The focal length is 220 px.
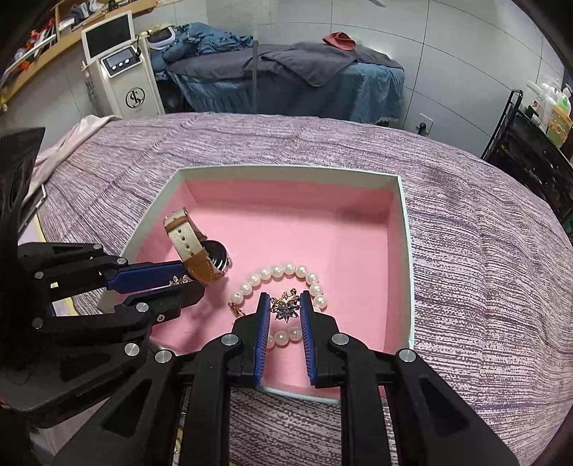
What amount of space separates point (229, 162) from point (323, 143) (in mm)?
121

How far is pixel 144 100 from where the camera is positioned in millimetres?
932

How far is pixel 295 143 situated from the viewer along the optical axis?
0.861ft

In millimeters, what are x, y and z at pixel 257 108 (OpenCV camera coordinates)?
(-101, -470, 671)

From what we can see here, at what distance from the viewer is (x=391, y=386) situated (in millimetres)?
60

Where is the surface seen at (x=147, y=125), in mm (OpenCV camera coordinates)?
(-314, -263, 372)

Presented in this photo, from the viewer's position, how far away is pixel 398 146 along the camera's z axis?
0.796ft

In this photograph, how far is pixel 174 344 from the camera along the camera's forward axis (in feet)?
0.457

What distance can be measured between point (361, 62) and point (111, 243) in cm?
83.4

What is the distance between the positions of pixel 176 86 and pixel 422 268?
182.2 cm

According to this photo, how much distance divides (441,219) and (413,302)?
0.415 feet

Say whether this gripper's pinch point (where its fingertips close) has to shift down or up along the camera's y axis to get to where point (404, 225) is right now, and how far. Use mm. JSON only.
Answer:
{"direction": "up", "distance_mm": 46}

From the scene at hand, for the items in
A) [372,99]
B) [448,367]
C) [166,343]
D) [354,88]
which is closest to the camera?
[448,367]

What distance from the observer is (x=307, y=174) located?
16.4 centimetres

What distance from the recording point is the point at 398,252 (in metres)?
0.129

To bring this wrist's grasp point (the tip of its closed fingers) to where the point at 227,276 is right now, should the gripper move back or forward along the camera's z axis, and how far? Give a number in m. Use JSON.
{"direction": "forward", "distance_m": 0.039}

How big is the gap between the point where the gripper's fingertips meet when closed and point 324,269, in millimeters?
46

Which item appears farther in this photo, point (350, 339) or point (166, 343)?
point (166, 343)

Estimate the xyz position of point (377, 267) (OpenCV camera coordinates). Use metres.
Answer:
(0.069, 0.019, 0.155)

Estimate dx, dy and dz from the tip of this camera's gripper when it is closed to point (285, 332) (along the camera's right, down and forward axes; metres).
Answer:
(-0.002, 0.022, 0.005)

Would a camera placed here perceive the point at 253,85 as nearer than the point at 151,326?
No

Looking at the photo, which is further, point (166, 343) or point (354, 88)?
point (354, 88)

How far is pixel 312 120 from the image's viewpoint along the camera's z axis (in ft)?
1.001

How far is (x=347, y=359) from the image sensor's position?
0.221 ft

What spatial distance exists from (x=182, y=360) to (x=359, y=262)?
0.136 metres

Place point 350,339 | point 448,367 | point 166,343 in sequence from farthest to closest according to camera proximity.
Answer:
point 166,343 → point 448,367 → point 350,339

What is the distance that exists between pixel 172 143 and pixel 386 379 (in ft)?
1.271
